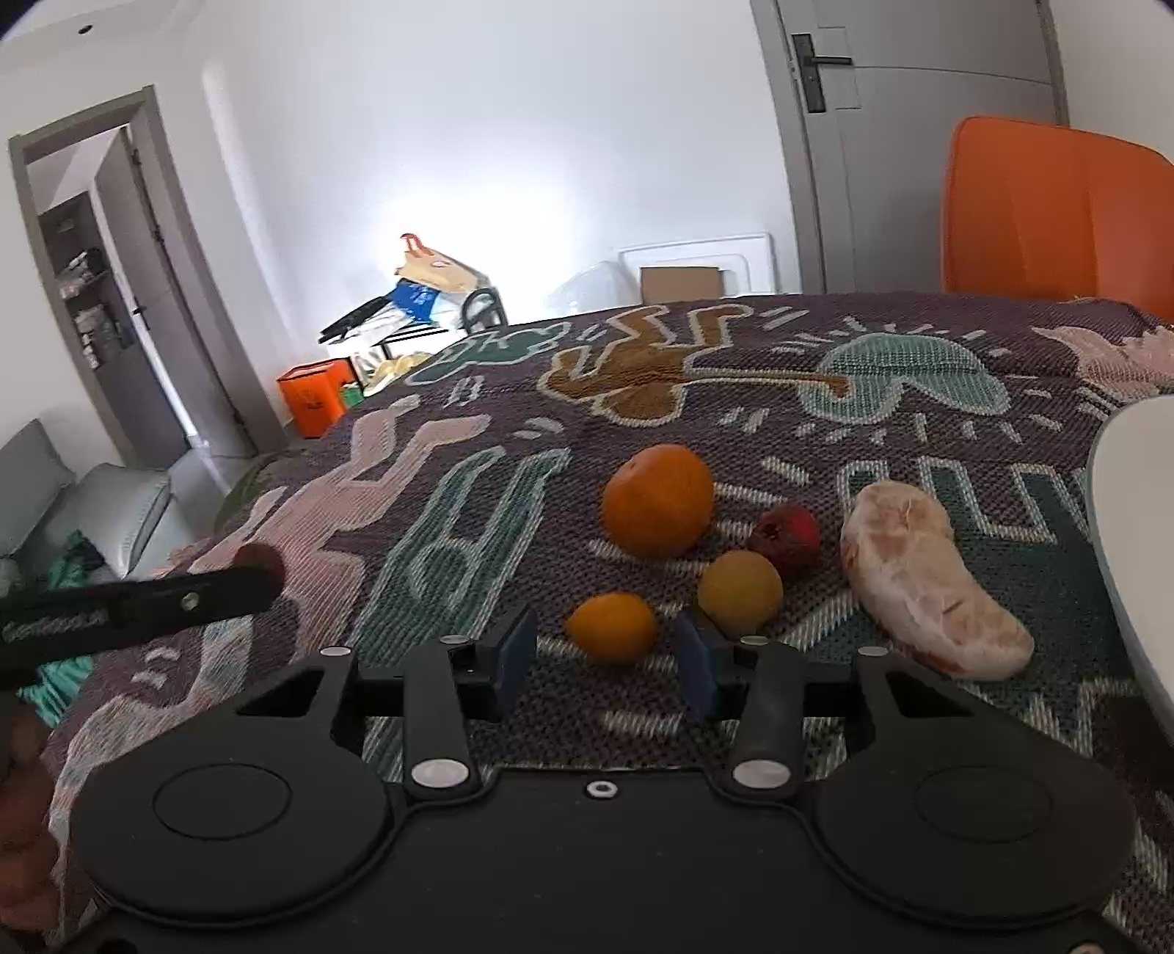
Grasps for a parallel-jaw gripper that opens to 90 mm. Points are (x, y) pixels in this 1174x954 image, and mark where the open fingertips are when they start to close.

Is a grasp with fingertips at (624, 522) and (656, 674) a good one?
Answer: No

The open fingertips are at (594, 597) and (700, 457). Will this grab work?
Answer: Yes

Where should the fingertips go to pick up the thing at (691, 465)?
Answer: [[557, 534], [766, 499]]

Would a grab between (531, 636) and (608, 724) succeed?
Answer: No

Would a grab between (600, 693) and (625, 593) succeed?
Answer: Yes

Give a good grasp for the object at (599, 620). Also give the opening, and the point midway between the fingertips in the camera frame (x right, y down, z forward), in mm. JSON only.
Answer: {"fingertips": [[587, 585], [662, 701]], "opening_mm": 55, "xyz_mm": [5, 47, 165]}

